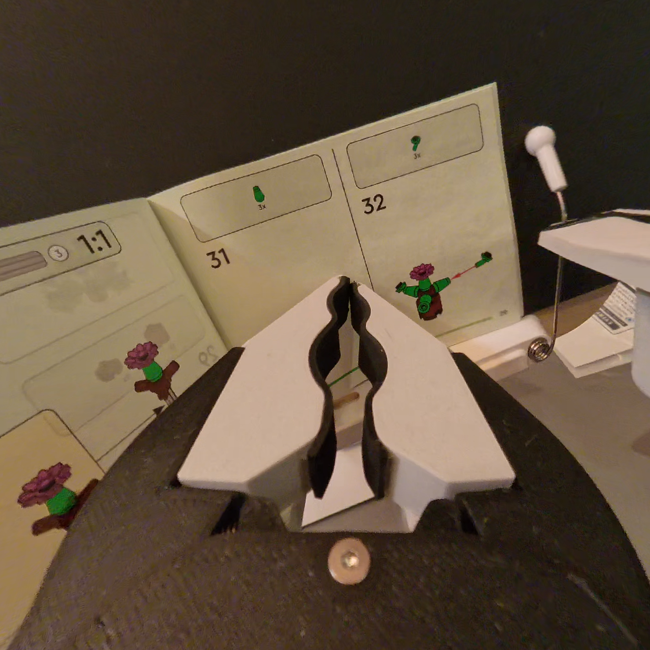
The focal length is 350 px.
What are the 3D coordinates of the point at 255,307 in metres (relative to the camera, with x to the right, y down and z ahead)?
(-0.026, -0.007, 0.143)

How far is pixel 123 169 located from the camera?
12.4 cm

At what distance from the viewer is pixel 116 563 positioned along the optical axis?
5.7cm

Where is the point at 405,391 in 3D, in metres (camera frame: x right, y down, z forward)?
(0.019, 0.016, 0.082)

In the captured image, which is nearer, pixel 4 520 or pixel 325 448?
pixel 325 448

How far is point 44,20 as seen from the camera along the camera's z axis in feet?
0.355

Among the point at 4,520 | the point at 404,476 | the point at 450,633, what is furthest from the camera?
the point at 4,520

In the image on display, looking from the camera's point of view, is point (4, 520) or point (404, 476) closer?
point (404, 476)

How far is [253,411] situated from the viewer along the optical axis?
0.080 metres

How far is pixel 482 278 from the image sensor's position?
15.5cm

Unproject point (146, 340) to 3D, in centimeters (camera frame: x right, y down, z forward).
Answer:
(-6.0, 0.6, 12.8)

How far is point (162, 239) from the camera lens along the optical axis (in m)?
0.132

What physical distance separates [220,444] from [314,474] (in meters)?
0.021

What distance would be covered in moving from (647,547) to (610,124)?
0.244 meters

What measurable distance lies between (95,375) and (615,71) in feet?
0.731

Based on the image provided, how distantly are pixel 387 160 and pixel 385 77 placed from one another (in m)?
0.027

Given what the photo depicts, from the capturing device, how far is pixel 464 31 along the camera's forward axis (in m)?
0.122

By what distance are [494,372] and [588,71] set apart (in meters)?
0.129

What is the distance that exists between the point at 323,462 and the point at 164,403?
3.15 inches

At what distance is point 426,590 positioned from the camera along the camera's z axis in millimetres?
47

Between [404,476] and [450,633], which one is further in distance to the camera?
[404,476]

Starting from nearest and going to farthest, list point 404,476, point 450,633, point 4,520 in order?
point 450,633 < point 404,476 < point 4,520

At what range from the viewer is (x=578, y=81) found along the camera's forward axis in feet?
0.433
